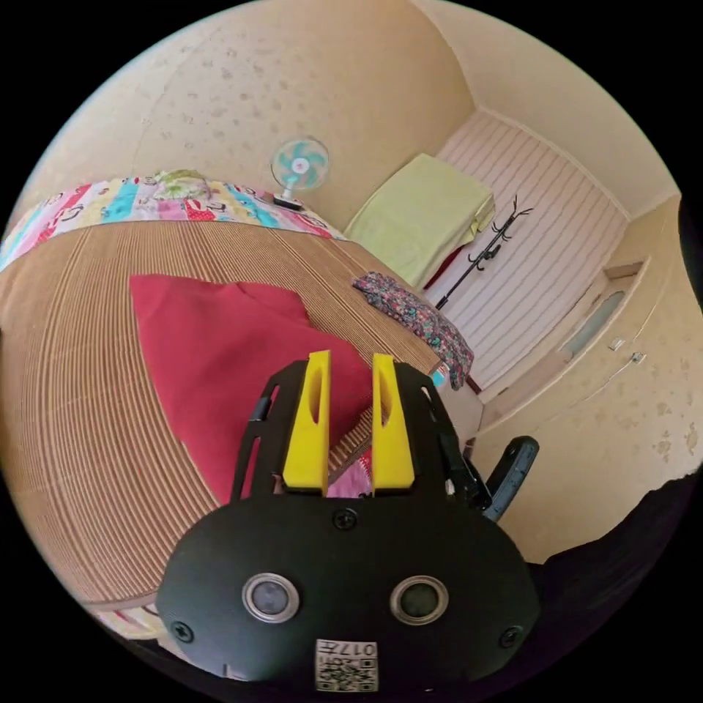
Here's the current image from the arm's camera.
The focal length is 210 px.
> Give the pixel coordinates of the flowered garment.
x=417, y=315
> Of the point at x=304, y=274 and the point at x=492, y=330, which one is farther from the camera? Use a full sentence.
Of the point at x=492, y=330 and the point at x=304, y=274, the more remote from the camera is the point at x=492, y=330.
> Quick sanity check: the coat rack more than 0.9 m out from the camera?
Yes.
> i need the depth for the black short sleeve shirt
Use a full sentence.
I don't see any black short sleeve shirt in this image.
